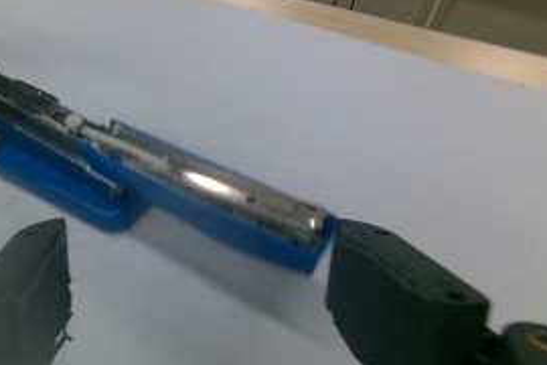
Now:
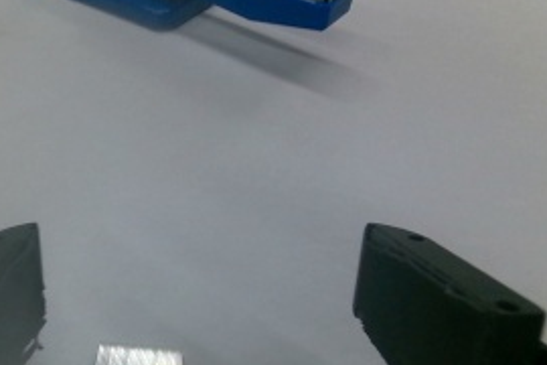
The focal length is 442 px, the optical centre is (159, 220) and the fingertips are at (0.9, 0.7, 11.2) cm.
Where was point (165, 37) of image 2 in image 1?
[116, 240]
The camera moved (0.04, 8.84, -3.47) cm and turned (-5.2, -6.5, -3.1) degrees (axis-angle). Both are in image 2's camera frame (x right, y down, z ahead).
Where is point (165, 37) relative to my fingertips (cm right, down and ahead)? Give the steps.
In image 1: (116, 240)
Lens distortion: small
Corrected for the turn = (116, 240) rotated by (5.2, 6.5, 3.1) degrees = (166, 199)
Disparity in y = 199 - 37 = 162 px
Pixels from centre = 199 - 220 = -21 px
Depth = (focal length × move down - pixels from centre × move ahead) / disparity = (442 × 8.84 - (-21) × (-3.47)) / 162 = (3907.28 - 72.87) / 162 = 3834.41 / 162 = 23.7 cm
Right of the camera = (x - centre x) × depth / focal length = (165 - 159) × 23.7 / 442 = 0.3 cm
Down from the camera = (y - centre y) × depth / focal length = (37 - 220) × 23.7 / 442 = -9.8 cm
From the fingertips = (right, down, depth) - fingertips = (0.3, -9.8, 23.7) - (0.9, 0.7, 11.2) = (-0.6, -10.5, 12.5) cm
Between the fingers? no
